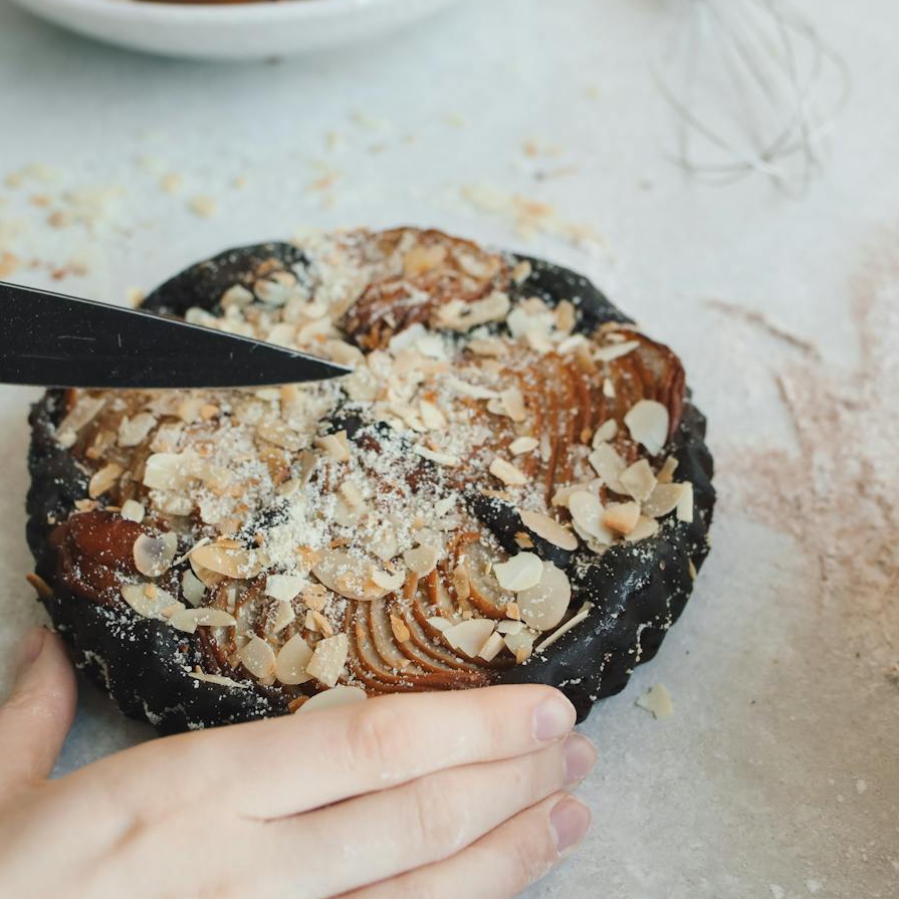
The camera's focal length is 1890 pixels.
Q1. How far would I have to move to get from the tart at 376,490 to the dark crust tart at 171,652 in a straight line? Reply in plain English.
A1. The vector from the tart at 376,490 to the dark crust tart at 171,652 has a length of 7.6 cm.

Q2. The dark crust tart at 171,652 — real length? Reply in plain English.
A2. The longest visible dimension of the dark crust tart at 171,652 is 19.0 cm.

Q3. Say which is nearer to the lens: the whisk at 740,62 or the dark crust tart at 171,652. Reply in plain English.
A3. From the camera's viewpoint, the closer of the whisk at 740,62 and the dark crust tart at 171,652 is the dark crust tart.

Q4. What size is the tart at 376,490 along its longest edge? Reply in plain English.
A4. Lengthwise, the tart at 376,490 comes in at around 19.4 cm.

